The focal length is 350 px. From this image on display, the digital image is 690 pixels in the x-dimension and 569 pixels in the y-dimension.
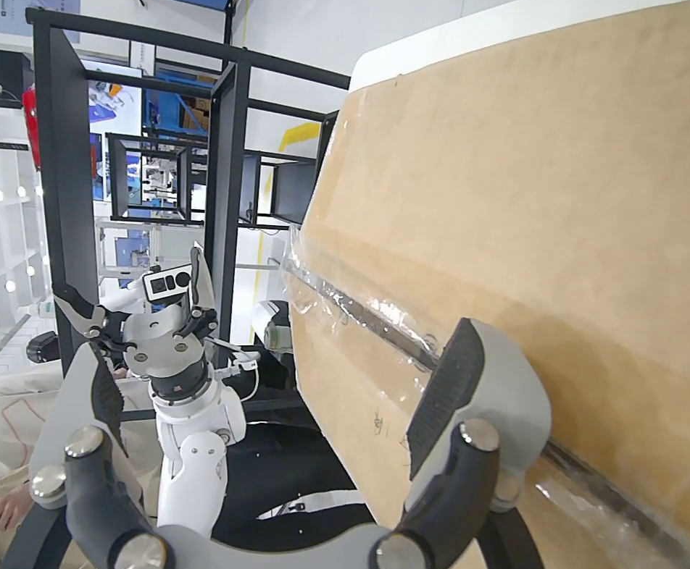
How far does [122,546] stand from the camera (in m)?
0.052

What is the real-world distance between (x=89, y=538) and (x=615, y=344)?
129 millimetres

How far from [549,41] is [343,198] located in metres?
0.127

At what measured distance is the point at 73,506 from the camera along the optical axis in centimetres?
5.5

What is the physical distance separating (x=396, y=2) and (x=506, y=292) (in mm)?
1729

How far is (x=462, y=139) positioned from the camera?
0.156 m

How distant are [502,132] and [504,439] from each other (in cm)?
10.9

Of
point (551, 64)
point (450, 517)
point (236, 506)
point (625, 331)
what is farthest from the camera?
point (236, 506)

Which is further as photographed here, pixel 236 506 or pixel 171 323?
pixel 236 506

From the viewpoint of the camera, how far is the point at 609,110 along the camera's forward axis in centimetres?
10.9

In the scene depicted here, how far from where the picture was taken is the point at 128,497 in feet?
0.202

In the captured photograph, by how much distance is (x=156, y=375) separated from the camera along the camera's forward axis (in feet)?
0.982

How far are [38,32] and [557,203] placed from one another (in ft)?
2.552

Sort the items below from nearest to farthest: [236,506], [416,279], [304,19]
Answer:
[416,279]
[236,506]
[304,19]

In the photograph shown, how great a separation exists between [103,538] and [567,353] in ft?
0.406

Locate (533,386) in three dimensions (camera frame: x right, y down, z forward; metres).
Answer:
(0.042, 0.024, 0.084)

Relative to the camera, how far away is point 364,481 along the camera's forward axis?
20.5 centimetres

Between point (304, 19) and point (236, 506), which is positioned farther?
point (304, 19)

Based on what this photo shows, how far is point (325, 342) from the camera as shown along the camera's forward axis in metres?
0.240

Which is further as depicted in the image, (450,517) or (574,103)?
(574,103)

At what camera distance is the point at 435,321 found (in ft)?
0.499

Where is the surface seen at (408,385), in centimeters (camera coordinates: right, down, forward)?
(2.8, 5.0, 16.6)

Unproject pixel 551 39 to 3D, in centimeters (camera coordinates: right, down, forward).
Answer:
(6.7, -7.9, 12.5)
